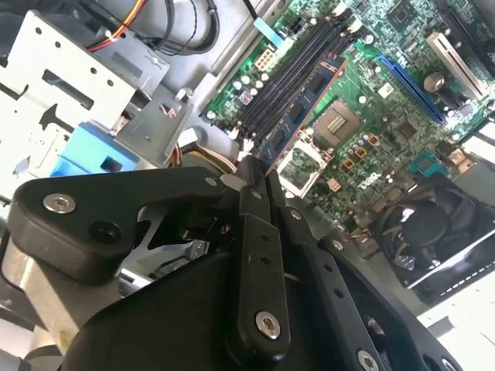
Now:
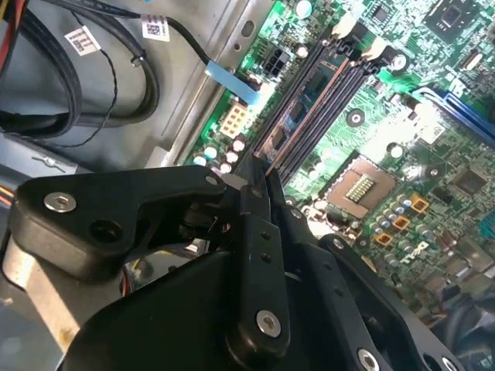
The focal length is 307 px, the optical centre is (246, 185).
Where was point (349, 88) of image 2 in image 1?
[337, 50]
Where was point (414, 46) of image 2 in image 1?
[379, 31]
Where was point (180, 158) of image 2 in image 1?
[222, 83]
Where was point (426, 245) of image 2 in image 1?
[376, 176]
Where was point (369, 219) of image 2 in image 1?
[340, 148]
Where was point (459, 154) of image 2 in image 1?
[401, 109]
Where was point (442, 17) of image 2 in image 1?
[396, 15]
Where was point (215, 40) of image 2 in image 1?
[260, 7]
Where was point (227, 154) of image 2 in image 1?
[255, 82]
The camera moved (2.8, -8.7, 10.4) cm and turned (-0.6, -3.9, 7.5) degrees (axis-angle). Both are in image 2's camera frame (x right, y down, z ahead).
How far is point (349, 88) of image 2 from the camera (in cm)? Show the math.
Match in image 1: (337, 50)
Lens distortion: small
Without the rotation = (337, 50) rotated by (0.6, 3.9, -7.5) degrees = (341, 31)
Shift in y = 31 − 88 = -57 px
Pixels from centre = 31 − 185 = -154 px
Depth = (focal length × move down − pixels from centre × move ahead) ÷ shift = (307 × (-8.7) − (-154) × 10.4) ÷ (-57) = (-2670.9 − (-1601.6)) ÷ (-57) = -1069.3 ÷ (-57) = 18.8 cm
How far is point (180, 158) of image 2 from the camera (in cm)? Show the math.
Match in image 1: (222, 83)
Lens distortion: small
Without the rotation = (222, 83) rotated by (0.6, 3.9, -7.5) degrees = (230, 83)
Shift in y = 83 − 158 = -75 px
Pixels from centre = 83 − 185 = -102 px
Depth = (focal length × move down − pixels from centre × move ahead) ÷ shift = (307 × (-8.7) − (-102) × 10.4) ÷ (-75) = (-2670.9 − (-1060.8)) ÷ (-75) = -1610.1 ÷ (-75) = 21.5 cm
